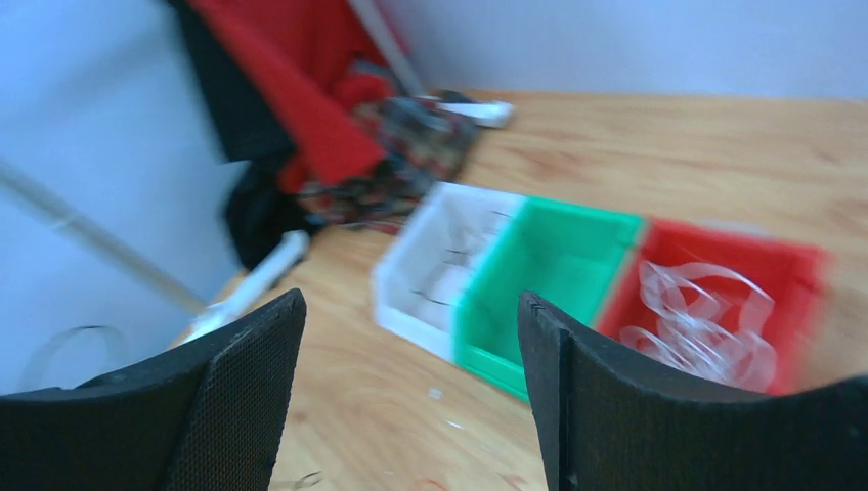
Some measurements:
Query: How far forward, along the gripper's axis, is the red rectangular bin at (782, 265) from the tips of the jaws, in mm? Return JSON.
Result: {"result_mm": 114}
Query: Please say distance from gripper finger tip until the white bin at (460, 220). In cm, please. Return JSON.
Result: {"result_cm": 38.3}
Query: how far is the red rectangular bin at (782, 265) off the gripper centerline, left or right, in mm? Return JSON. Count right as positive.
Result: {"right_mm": 265}
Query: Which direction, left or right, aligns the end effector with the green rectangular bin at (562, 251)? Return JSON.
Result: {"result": "right"}
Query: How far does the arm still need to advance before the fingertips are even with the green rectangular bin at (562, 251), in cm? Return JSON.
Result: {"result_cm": 21.6}
